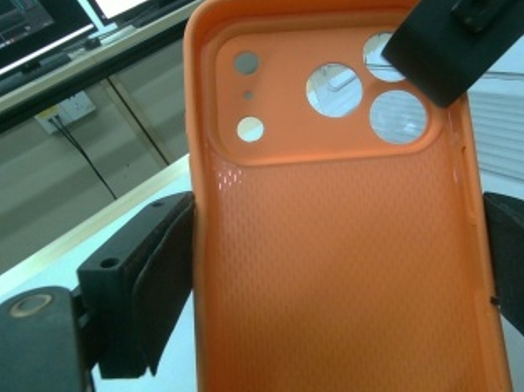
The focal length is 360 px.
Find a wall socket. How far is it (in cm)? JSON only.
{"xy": [76, 106], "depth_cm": 121.5}
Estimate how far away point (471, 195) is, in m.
0.086
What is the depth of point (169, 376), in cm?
20.6
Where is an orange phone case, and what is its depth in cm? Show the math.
Pixel: (344, 283)
Edge pixels: (196, 199), (479, 186)
Span in the image = √((479 - 196)² + (199 - 186)²) = 283 px
True span ≈ 6.7 cm
Distance from the camera = focal length · true span / span in the image = 360 · 6.7 / 283 = 8.5 cm
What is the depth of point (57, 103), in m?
1.174
